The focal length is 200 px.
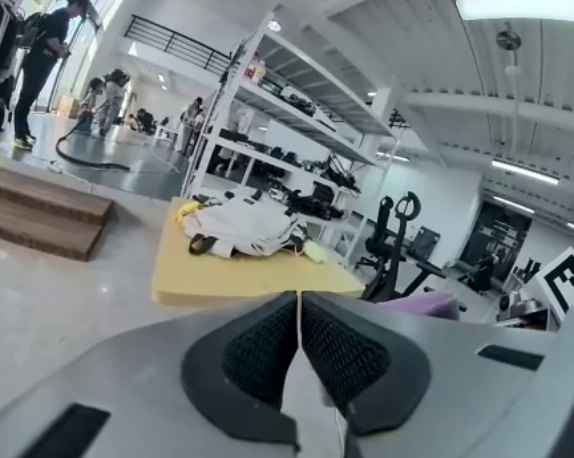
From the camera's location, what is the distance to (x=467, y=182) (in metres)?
3.953

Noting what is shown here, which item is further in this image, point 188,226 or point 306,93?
point 306,93

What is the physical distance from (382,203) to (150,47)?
24.595ft

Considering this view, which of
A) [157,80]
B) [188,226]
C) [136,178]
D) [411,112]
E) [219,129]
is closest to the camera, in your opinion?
[188,226]

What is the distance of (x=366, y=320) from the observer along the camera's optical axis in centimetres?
7.7

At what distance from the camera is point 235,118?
5811 mm

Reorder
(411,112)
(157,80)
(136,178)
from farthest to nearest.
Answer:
1. (157,80)
2. (411,112)
3. (136,178)

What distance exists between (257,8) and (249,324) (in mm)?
6294

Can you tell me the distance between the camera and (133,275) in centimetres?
119.8

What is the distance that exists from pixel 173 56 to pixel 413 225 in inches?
340.30

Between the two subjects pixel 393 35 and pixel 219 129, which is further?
pixel 393 35

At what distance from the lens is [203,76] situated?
4990mm

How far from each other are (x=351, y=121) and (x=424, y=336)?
107.04 inches

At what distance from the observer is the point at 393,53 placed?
1.774 m

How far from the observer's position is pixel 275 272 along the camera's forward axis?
56.5 centimetres

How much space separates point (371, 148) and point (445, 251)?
3.897 metres

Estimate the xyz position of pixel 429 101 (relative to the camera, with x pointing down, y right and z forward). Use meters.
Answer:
(-1.831, 2.147, 2.204)

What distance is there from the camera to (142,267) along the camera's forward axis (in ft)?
4.287

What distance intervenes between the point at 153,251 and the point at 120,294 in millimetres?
541

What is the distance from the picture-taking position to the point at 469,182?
3906mm

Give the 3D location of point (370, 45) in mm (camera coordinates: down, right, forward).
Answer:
(-2343, 1083, 1821)

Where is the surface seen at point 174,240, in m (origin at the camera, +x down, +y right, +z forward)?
(0.039, -0.302, 0.512)
